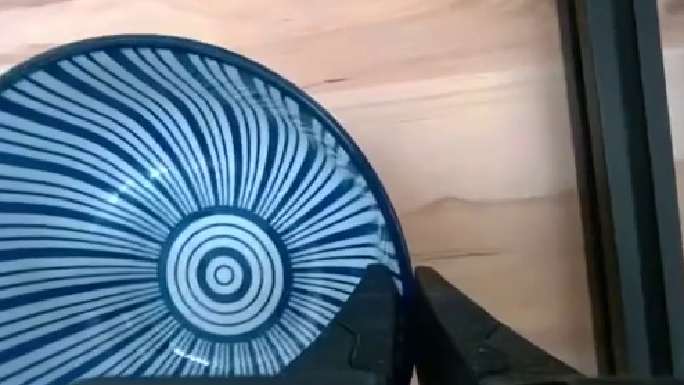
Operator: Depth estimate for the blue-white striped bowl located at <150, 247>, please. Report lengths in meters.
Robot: about 0.135 meters
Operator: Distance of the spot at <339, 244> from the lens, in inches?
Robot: about 4.9 inches
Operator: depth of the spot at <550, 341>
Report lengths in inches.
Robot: about 5.6 inches
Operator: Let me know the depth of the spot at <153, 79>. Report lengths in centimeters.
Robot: about 11.8 centimeters
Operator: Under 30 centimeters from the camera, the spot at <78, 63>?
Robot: yes
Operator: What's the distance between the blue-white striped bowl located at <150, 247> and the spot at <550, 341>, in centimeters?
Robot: about 12.9 centimeters
